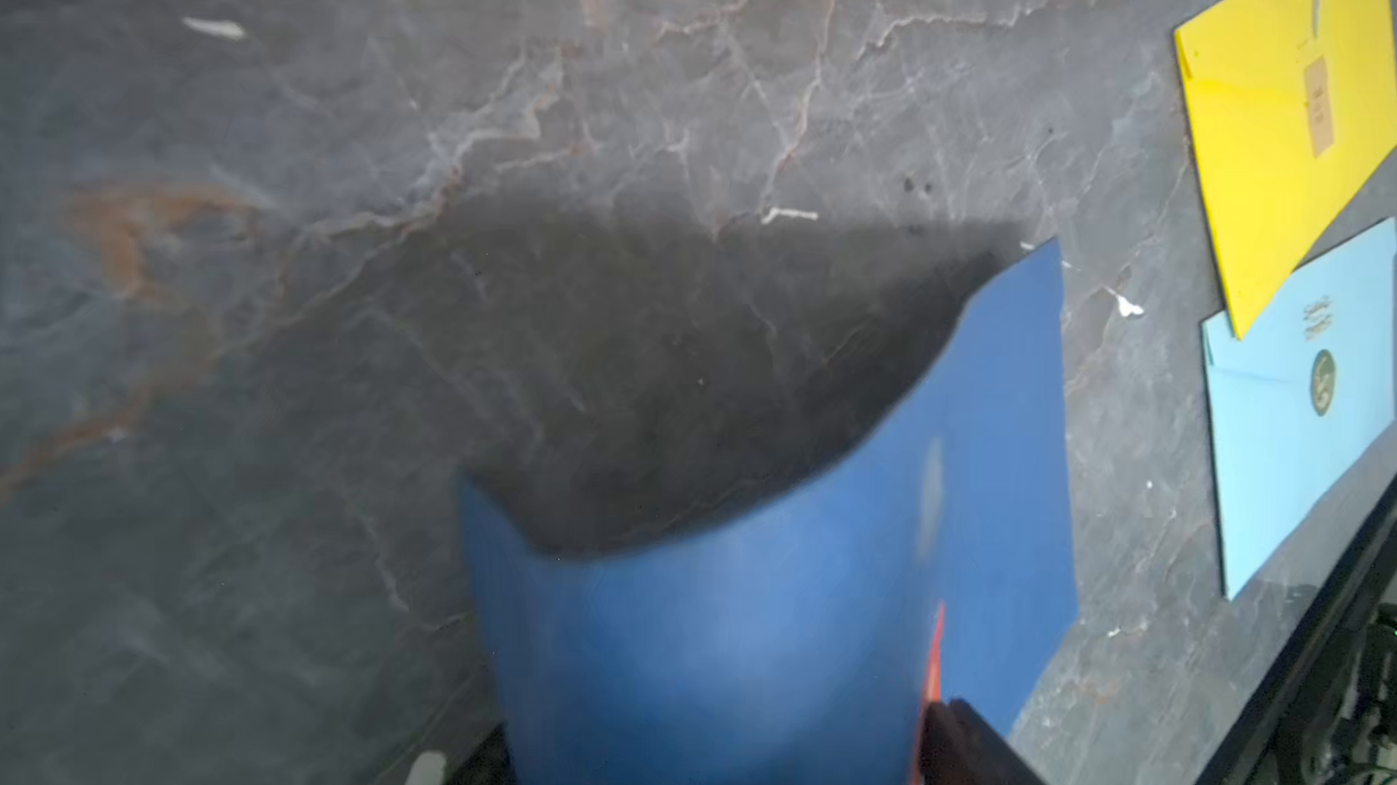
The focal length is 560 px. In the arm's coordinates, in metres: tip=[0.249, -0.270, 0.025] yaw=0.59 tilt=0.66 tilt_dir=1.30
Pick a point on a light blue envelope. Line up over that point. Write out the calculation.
Light blue envelope: at (1301, 384)
Spot straight below the gripper: (690, 674)
Error right in the picture ≈ 0.323 m
Error up in the picture ≈ 0.049 m
Picture right, in the arm's axes = (cos(yaw), sin(yaw)) = (cos(0.59), sin(0.59)) = (0.831, 0.556)
Picture up, in the arm's axes = (-sin(yaw), cos(yaw)) = (-0.556, 0.831)
Move = error right · picture right + error up · picture up = 0.323 · (0.831, 0.556) + 0.049 · (-0.556, 0.831) = (0.241, 0.220) m
Goal = tip + move = (0.249, -0.270) + (0.241, 0.220) = (0.490, -0.050) m
Length of the move = √(0.241² + 0.220²) = 0.326 m
Lined up to begin with (within 0.02 m)? 0.326 ≥ 0.02, so no
